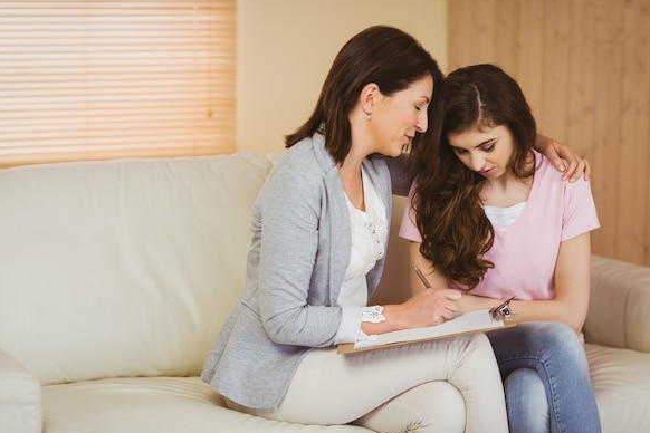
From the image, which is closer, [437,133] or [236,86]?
[437,133]

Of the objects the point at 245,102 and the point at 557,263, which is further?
the point at 245,102

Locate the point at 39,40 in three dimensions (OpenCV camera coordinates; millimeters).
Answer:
(-1011, -623, 3633)

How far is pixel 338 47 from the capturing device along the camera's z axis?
13.0 ft

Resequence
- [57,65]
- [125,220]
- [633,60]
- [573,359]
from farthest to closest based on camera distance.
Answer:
[633,60] → [57,65] → [125,220] → [573,359]

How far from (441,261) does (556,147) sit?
1.37 ft

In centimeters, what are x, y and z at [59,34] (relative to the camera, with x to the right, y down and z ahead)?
(-94, -65, 365)

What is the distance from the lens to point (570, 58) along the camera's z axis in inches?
169

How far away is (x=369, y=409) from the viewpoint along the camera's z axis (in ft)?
7.34

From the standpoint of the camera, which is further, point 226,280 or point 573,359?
point 226,280

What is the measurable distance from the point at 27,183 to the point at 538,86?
234 cm

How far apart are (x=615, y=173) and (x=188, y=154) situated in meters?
1.87

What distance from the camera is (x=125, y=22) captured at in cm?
371

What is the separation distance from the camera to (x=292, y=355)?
228cm

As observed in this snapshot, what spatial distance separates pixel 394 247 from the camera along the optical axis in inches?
116

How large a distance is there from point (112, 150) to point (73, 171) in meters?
1.00

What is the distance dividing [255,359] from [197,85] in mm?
1753

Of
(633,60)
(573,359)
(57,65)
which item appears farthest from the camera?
(633,60)

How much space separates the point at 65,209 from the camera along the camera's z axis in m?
2.70

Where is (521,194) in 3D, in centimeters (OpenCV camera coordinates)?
(50, -6, 261)

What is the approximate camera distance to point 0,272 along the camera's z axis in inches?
102

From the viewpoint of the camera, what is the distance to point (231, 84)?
3.86 meters

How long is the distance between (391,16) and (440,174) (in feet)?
5.22
